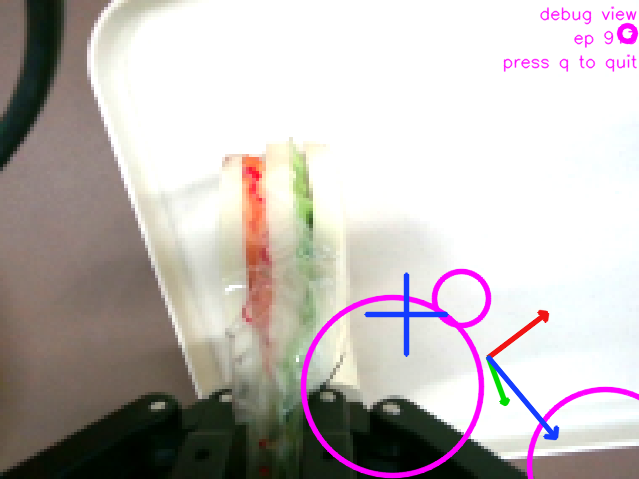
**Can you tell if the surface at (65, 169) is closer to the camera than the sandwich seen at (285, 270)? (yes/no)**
No.

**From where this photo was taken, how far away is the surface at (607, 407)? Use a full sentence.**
The distance between the lens and the surface at (607, 407) is 204 millimeters.

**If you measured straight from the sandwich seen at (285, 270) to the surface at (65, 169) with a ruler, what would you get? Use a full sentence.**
The estimated distance from the surface at (65, 169) to the sandwich seen at (285, 270) is 153 millimeters.

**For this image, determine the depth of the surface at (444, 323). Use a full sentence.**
Seen from the camera, the surface at (444, 323) lies at a depth of 203 millimeters.

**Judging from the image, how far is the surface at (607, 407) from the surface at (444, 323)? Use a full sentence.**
Measured point to point, the surface at (607, 407) and the surface at (444, 323) are 98 millimeters apart.

